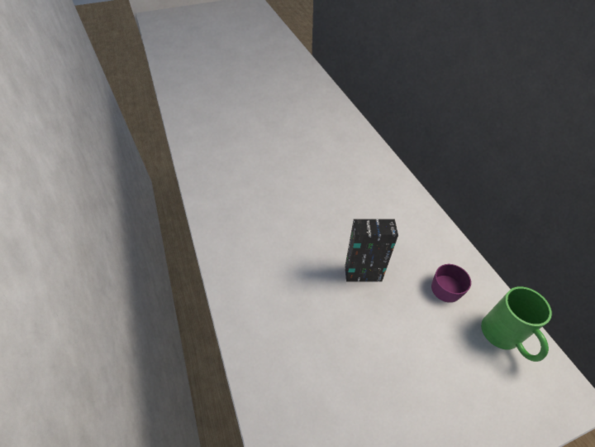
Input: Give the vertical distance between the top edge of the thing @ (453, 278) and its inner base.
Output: 1.4 inches.
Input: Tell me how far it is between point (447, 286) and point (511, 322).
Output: 5.4 inches.
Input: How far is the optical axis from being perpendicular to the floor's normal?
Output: 51 degrees.
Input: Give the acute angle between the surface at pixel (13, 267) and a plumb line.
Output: 0 degrees.
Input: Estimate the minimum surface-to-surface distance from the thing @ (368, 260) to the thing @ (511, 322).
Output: 7.2 inches.
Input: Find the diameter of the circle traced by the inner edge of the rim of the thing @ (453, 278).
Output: 2.3 inches.
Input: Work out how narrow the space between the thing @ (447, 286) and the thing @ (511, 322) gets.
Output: 1.8 inches.
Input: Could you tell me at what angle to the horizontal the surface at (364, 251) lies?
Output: 90 degrees.
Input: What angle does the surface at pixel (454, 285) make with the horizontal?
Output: 1 degree.
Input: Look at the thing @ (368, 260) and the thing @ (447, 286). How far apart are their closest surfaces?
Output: 3.5 inches.
